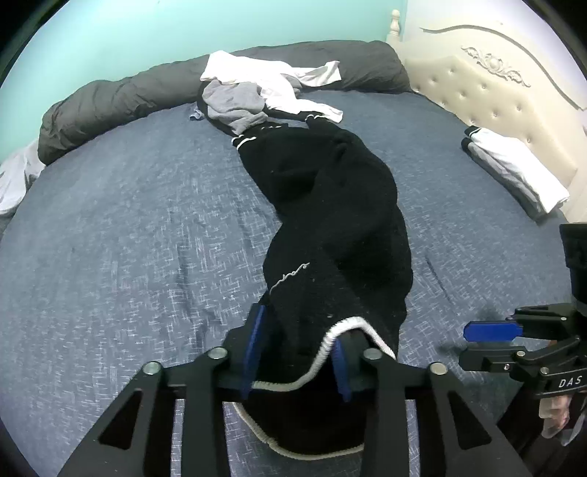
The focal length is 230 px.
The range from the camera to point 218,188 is 35.9 cm.
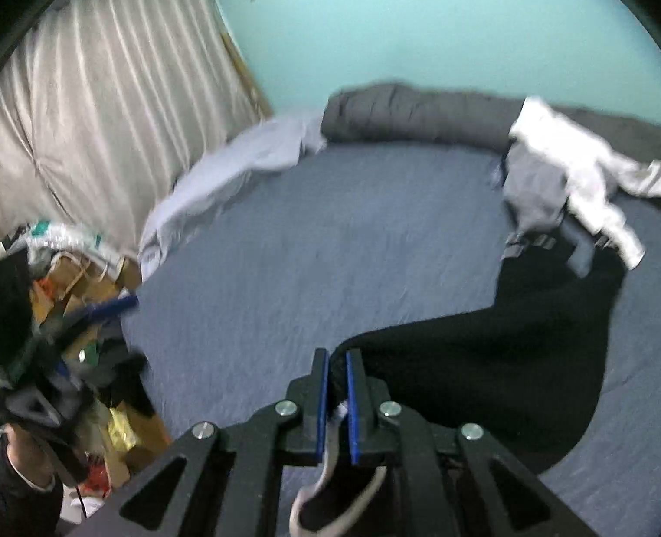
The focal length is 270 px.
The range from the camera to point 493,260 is 42.0 cm.
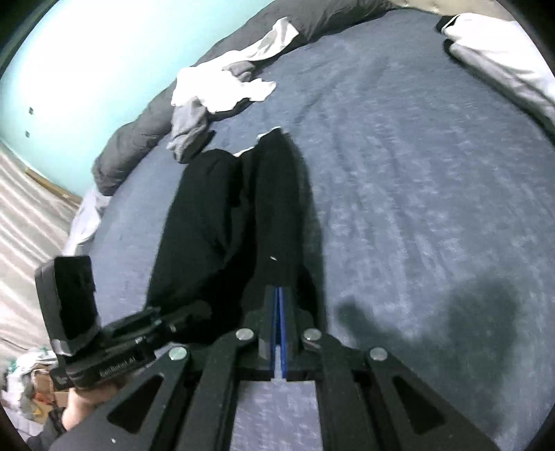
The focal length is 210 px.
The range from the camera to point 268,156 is 27.0 cm.
